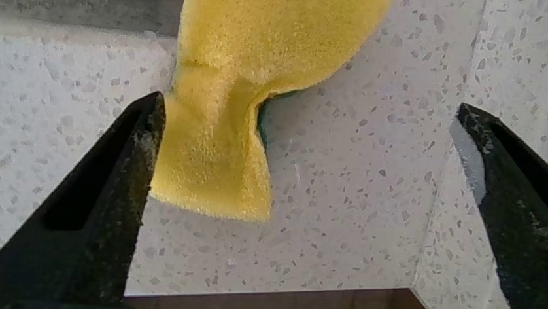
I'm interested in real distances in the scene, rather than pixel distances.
Query: I'd like to know the distance between point <215, 250> and point <207, 78>.
Result: 7 cm
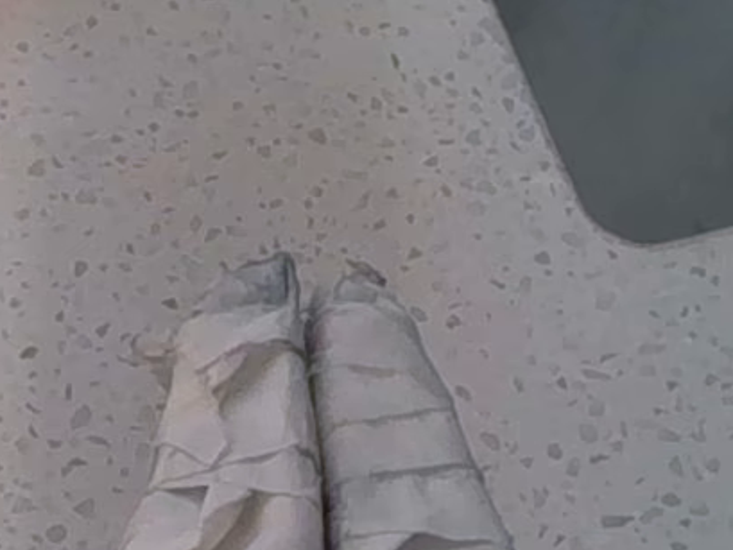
Query: I'd like to know the distance between point <65, 90> and point <11, 15>.
Result: 3 cm
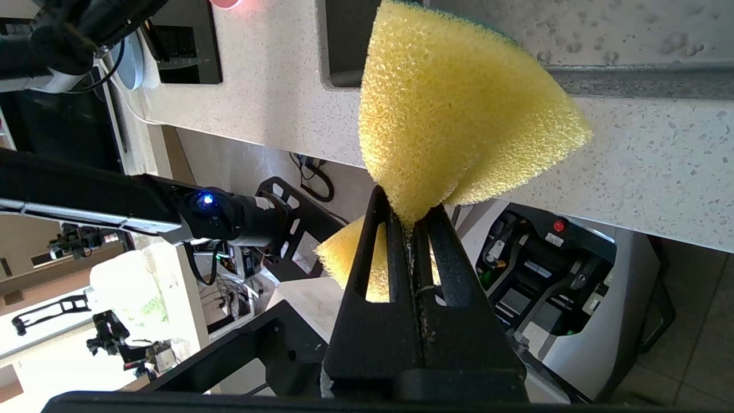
Query: I'd like to know the distance between point <172, 355> and point <713, 105>.
Result: 199 cm
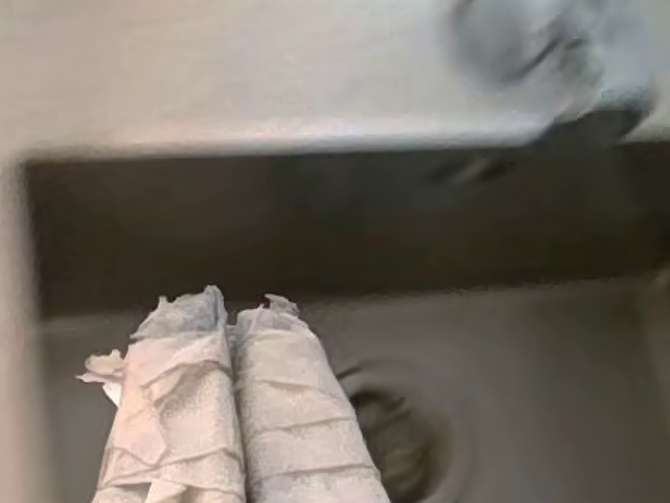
Query: I'd like to know the distance between point <364, 14> and point <458, 5>.
Result: 5 cm
